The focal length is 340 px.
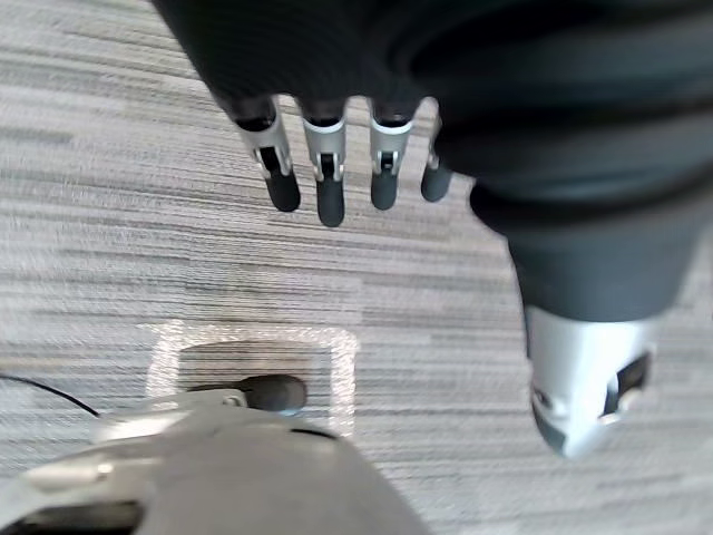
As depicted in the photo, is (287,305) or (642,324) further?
(287,305)

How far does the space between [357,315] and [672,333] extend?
2.317ft

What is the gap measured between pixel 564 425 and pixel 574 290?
0.073 metres

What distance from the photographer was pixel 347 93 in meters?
0.069

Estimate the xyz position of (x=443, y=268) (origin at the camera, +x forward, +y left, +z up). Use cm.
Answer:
(64.8, -14.9, 1.9)

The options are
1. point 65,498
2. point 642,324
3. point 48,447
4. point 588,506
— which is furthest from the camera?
point 588,506

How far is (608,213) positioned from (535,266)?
0.056ft

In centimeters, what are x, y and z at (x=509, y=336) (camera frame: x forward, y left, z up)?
(65.5, -27.8, -11.3)

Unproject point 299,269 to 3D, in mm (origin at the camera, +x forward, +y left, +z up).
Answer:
(587, 117, 15)

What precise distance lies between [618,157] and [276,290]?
56.0 centimetres

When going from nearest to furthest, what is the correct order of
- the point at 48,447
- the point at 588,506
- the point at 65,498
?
1. the point at 65,498
2. the point at 48,447
3. the point at 588,506

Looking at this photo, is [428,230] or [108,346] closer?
[108,346]

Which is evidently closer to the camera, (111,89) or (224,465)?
(224,465)

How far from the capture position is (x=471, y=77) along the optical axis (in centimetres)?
4.9

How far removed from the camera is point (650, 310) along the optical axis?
3.05 inches

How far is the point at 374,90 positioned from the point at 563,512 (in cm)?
80.8

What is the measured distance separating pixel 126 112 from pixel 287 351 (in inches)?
19.02

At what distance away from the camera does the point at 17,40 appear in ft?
1.783

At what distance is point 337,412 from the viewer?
22.11 inches

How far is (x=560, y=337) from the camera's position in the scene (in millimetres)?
92

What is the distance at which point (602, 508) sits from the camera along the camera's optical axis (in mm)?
637

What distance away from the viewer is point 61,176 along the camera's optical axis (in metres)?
0.527

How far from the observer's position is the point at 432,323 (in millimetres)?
625
